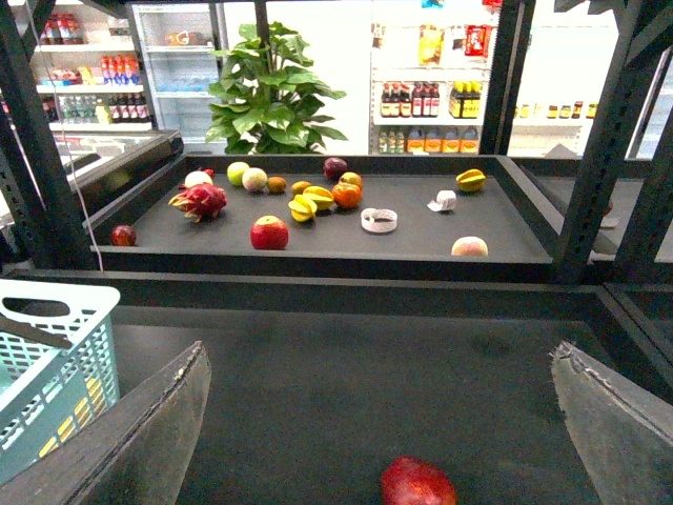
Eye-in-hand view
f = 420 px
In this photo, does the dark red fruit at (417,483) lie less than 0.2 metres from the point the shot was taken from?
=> no
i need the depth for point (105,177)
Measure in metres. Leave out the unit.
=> 1.135
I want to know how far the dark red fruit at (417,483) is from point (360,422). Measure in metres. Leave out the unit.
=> 0.147
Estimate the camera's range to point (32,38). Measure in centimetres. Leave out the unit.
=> 75.8
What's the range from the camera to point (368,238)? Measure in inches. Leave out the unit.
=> 42.5
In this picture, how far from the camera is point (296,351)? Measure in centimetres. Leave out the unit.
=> 73.9
